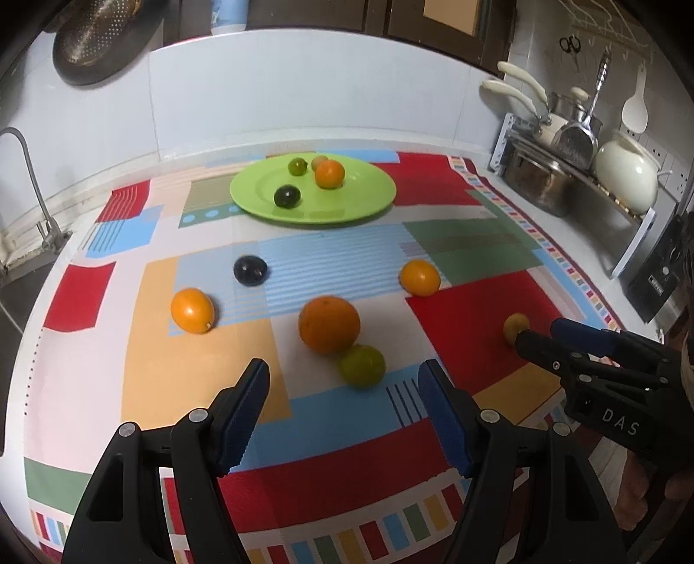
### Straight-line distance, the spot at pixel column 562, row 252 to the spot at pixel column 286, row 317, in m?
0.441 meters.

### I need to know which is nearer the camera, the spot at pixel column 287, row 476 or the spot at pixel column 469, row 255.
The spot at pixel column 287, row 476.

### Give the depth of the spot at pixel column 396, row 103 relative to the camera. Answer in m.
0.395 meters.

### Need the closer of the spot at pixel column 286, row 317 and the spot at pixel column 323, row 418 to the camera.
The spot at pixel column 323, row 418.

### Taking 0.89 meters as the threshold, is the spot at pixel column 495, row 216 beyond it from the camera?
No.

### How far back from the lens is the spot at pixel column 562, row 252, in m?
0.333 meters.

